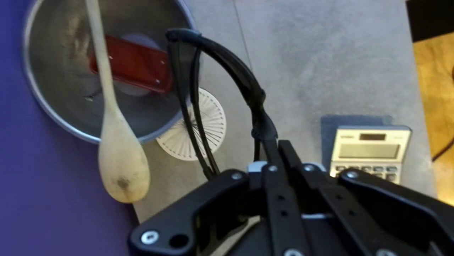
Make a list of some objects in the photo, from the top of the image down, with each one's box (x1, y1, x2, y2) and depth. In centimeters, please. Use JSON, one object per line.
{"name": "metal bowl", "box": [24, 0, 195, 143], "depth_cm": 31.0}
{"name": "wooden spoon", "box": [85, 0, 150, 203], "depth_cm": 28.7}
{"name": "red rectangular object", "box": [90, 36, 173, 93], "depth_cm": 31.9}
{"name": "white round disc", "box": [157, 88, 226, 161], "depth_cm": 36.6}
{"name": "white calculator", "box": [330, 126, 411, 184], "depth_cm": 35.6}

